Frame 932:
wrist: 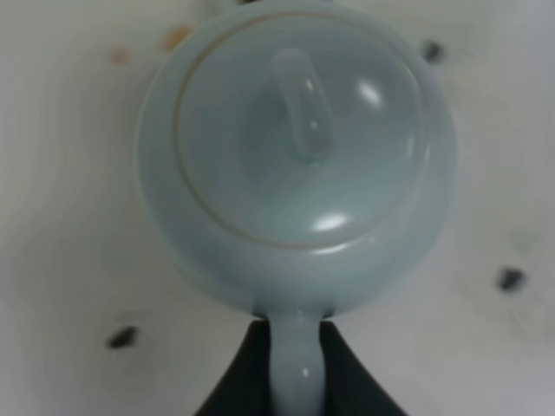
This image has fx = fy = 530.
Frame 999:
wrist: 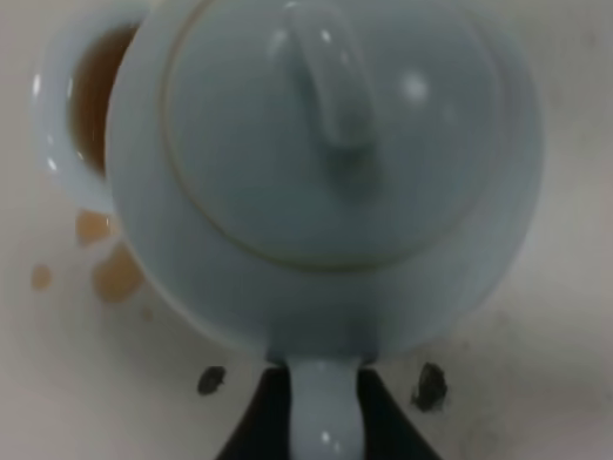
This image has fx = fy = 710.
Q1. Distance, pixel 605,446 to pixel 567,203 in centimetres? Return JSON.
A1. {"value_cm": 5.8}

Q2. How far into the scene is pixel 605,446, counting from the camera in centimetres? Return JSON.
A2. {"value_cm": 17.1}

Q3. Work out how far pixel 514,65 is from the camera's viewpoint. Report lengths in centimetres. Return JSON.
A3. {"value_cm": 17.3}

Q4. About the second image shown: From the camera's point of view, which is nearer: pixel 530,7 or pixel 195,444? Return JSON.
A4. {"value": "pixel 530,7"}

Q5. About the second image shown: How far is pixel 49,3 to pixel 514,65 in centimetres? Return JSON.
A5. {"value_cm": 15.9}

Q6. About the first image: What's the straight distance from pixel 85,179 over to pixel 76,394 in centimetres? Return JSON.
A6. {"value_cm": 9.9}

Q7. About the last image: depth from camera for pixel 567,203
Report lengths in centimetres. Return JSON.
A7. {"value_cm": 17.0}

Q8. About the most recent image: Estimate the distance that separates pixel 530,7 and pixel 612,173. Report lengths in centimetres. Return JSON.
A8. {"value_cm": 4.4}

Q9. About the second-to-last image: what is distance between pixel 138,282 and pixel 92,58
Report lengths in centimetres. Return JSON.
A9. {"value_cm": 11.4}

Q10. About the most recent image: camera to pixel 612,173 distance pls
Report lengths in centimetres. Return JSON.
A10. {"value_cm": 16.5}

